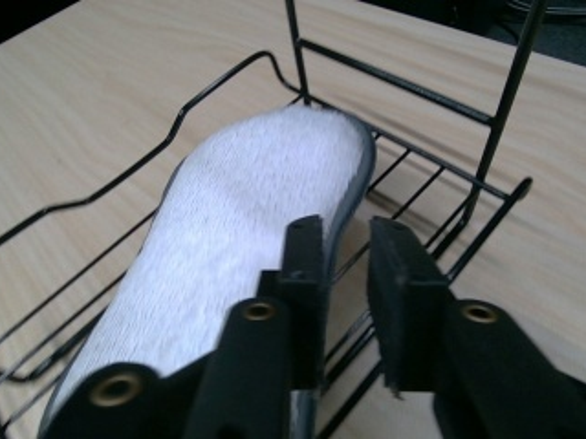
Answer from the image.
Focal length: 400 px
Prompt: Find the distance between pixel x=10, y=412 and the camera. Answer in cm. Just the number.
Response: 18.1

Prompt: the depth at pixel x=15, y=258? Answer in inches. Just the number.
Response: 9.2

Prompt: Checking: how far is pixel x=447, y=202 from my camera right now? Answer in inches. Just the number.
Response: 7.8

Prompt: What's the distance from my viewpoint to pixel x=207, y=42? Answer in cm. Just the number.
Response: 32.8

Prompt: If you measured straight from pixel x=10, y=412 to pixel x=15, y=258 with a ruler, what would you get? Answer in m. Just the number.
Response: 0.088

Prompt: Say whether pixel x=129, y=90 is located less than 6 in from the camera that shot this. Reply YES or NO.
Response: NO

